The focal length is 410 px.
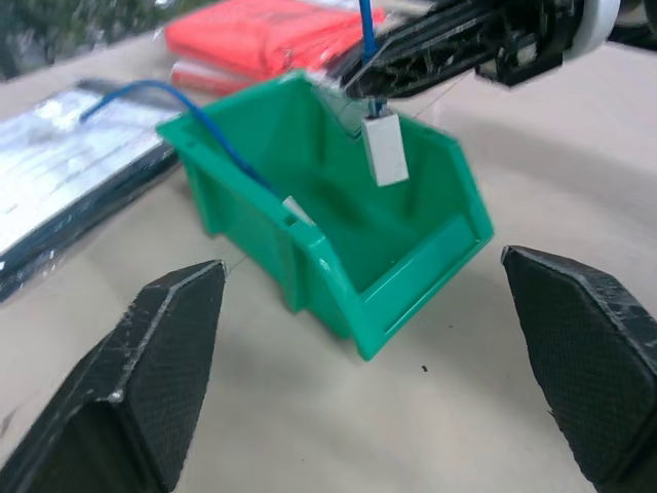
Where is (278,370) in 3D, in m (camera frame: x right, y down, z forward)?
(-0.026, 0.062, 0.207)

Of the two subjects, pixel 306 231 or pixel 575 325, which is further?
pixel 306 231

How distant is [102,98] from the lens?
14.46 inches

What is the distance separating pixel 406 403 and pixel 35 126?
0.37 meters

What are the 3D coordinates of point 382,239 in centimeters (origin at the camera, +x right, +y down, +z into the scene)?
(3.5, -0.5, 26.4)

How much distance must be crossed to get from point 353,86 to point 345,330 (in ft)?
0.39

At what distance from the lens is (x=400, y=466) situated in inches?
6.86

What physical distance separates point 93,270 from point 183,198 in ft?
0.27

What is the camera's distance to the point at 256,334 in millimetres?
222

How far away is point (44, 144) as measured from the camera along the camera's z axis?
1.044 feet

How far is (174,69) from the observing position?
17.00 inches

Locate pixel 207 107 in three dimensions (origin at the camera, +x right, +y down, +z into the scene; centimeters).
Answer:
(-7.9, -9.3, 26.5)

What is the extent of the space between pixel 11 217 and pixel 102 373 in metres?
0.26

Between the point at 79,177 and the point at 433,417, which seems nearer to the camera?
the point at 433,417

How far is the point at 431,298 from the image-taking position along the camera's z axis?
0.767 ft

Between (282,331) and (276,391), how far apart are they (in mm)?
35

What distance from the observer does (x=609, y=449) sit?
6.4 centimetres

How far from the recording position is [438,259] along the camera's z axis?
22.1cm

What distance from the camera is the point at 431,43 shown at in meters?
0.16

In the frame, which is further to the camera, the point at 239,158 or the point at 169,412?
the point at 239,158

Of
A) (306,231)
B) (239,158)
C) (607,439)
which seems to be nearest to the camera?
(607,439)

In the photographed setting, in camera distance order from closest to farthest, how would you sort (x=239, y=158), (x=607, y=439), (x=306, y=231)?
(x=607, y=439) → (x=306, y=231) → (x=239, y=158)

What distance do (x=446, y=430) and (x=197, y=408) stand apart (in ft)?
0.46
